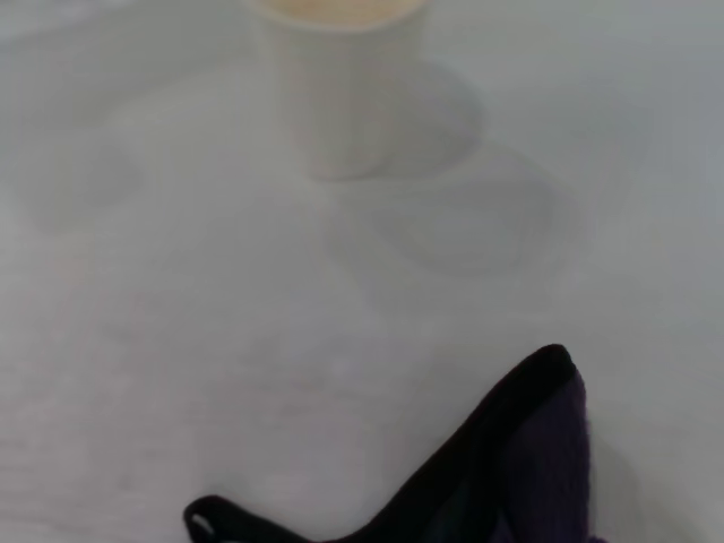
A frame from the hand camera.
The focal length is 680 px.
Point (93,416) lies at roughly 252 mm from the camera.
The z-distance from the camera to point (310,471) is 244 mm.
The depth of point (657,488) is 244 mm.
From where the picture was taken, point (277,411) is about 255 mm away.
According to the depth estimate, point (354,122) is 288 mm from the camera.
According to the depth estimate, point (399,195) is 306 mm from the camera.
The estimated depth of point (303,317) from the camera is 275 mm.
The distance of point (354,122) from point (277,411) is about 122 mm.
